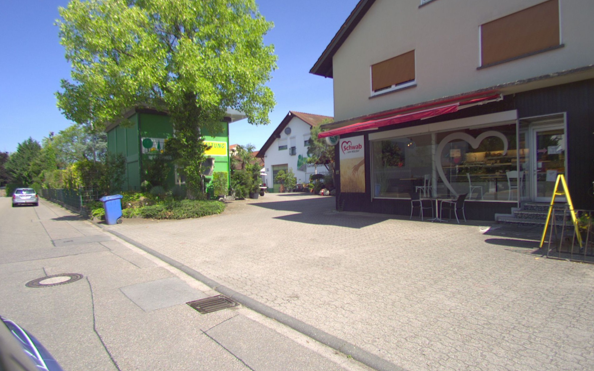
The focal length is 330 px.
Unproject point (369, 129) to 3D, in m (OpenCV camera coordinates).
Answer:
(2.86, -2.15, 12.88)

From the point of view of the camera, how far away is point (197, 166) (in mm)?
14804

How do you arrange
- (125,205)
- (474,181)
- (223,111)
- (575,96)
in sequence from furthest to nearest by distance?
1. (223,111)
2. (125,205)
3. (474,181)
4. (575,96)

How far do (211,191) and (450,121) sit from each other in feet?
53.0

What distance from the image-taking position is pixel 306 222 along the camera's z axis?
10459 mm

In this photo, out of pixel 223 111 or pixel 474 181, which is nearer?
pixel 474 181

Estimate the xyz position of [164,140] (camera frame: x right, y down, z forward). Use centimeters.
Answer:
(-827, -271, 2014)

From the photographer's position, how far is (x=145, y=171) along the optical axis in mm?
18587

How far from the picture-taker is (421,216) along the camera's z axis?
1034cm

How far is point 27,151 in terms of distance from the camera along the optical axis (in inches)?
3011

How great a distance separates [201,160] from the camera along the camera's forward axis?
15.4 metres

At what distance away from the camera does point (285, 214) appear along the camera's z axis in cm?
1258

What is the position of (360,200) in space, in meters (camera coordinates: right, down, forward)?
(2.60, 0.59, 13.40)

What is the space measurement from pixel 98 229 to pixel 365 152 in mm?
9770

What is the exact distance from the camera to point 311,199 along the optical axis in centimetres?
2045

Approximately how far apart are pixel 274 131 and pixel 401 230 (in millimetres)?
36520

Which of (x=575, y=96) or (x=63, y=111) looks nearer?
(x=575, y=96)

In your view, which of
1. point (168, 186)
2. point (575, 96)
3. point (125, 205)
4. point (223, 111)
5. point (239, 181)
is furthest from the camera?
point (239, 181)

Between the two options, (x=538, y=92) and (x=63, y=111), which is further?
(x=63, y=111)

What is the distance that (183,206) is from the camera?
13.8 meters

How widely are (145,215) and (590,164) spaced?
14.5m

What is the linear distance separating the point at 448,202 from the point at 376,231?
361 centimetres

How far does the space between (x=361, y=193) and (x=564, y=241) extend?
24.7 feet
